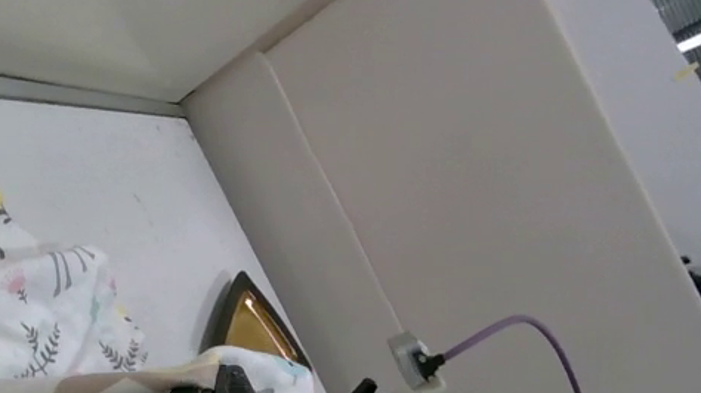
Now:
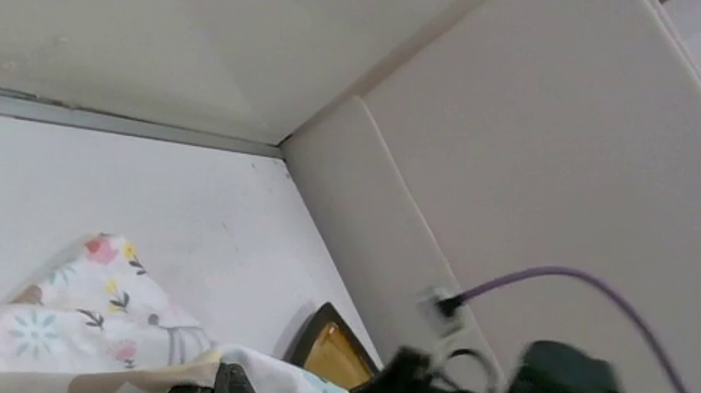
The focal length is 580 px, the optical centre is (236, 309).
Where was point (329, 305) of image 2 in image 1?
[243, 274]
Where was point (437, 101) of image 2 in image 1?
[340, 62]
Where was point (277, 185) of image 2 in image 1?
[182, 148]
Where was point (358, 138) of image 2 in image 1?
[262, 97]
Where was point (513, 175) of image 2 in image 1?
[413, 140]
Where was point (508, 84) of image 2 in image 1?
[408, 49]
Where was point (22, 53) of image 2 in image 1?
out of view
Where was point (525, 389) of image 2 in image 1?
moved
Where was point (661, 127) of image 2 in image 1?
[544, 99]
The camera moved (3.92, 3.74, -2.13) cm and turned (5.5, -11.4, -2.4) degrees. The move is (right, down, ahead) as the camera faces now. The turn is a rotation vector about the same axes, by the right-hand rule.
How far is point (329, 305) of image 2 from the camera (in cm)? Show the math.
Same point in image 1: (243, 274)
Lens distortion: small
Without the rotation = (243, 274) rotated by (-5.5, 11.4, 2.4) degrees = (361, 333)
Disparity in x = 361 - 329 = 32 px
Pixels from centre = 361 - 236 = 125 px
Depth = (focal length * move right - pixels from centre * move ahead) / disparity = (580 * 3.92 - 125 * (-2.13)) / 32 = (2273.6 - (-266.25)) / 32 = 2539.85 / 32 = 79.4 cm
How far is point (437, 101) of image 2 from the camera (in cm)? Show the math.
Same point in image 1: (340, 62)
Lens distortion: small
Without the rotation = (340, 62) rotated by (-5.5, 11.4, 2.4) degrees = (469, 120)
Disparity in x = 469 - 437 = 32 px
Pixels from centre = 469 - 236 = 233 px
Depth = (focal length * move right - pixels from centre * move ahead) / disparity = (580 * 3.92 - 233 * (-2.13)) / 32 = (2273.6 - (-496.29)) / 32 = 2769.89 / 32 = 86.6 cm
